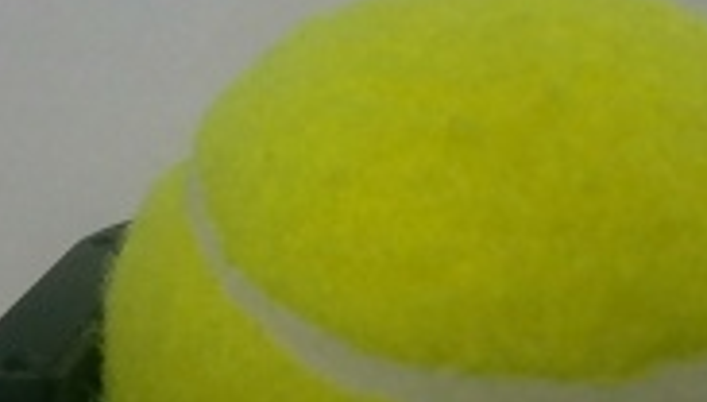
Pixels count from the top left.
80 mm — is point (195, 59) closer than that to the camera? Format: JSON
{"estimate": false}
depth of the yellow tennis ball at (519, 376)
I need it in millimeters. Format: JSON
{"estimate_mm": 53}
Now determine: point (21, 172) or point (71, 303), which is farther from the camera? Format: JSON
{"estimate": "point (21, 172)"}
